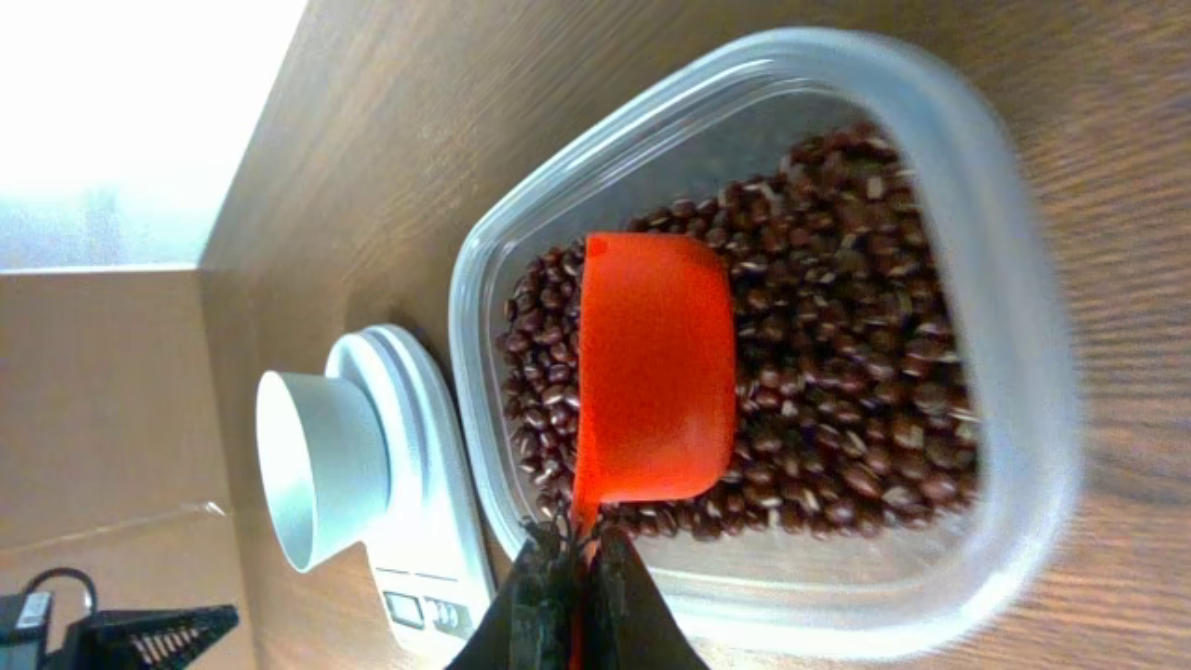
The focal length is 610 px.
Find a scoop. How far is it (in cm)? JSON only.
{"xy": [655, 304], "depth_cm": 12.1}
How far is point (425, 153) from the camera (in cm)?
36.9
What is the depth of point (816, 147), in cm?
13.3
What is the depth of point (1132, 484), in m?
0.13
